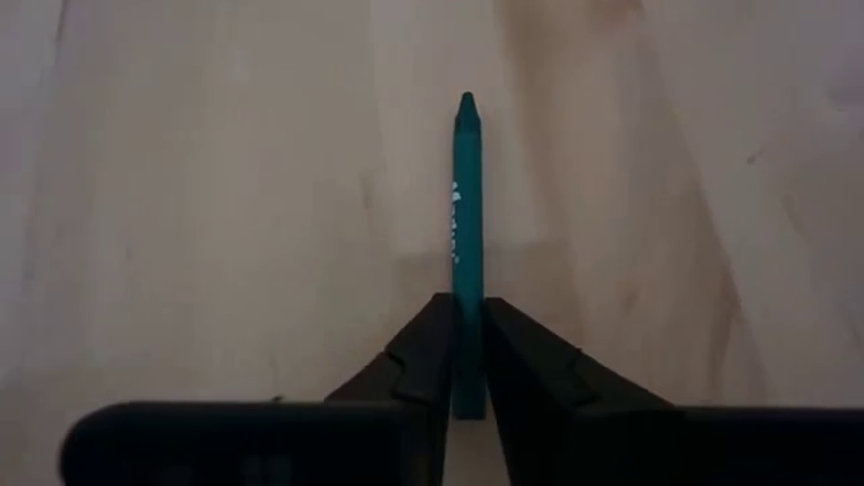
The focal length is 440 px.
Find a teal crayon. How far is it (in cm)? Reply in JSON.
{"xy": [466, 209], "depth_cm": 11.0}
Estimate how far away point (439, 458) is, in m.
0.074
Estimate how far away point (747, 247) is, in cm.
11.9
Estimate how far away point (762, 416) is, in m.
0.035
